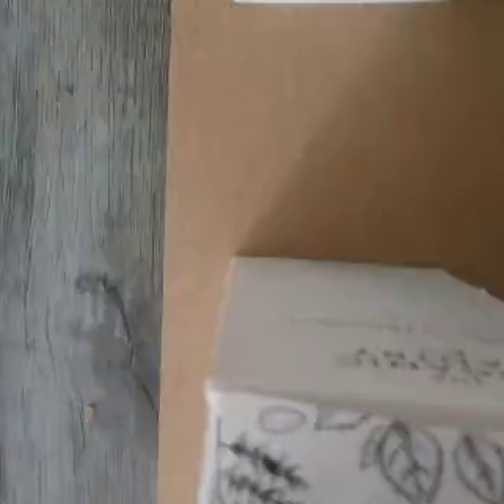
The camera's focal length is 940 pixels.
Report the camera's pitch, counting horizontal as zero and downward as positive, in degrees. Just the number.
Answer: 81
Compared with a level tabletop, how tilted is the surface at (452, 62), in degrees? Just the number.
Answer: 4
